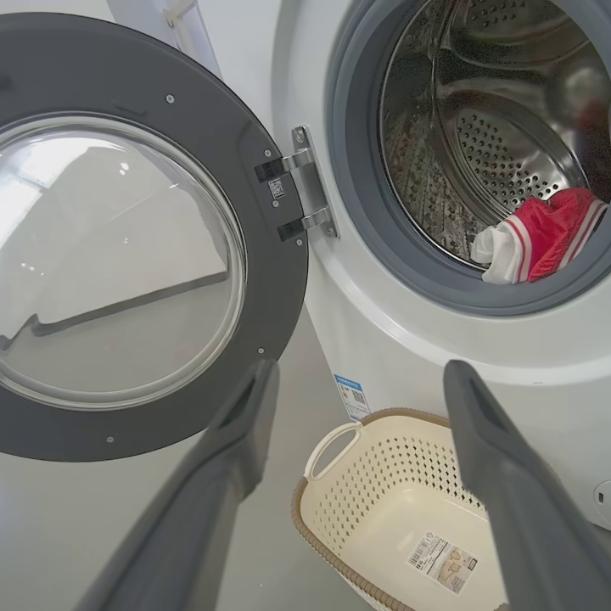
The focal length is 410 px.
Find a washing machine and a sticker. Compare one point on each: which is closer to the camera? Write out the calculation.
Washing machine: at (105, 183), depth ≈ 37.3 cm
Sticker: at (440, 558), depth ≈ 50.6 cm
Depths: 37.3 < 50.6
Closer: washing machine
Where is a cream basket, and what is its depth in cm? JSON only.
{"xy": [384, 497], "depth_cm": 60.1}
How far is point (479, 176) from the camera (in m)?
0.60
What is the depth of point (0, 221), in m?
0.34
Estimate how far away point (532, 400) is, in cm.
43.6
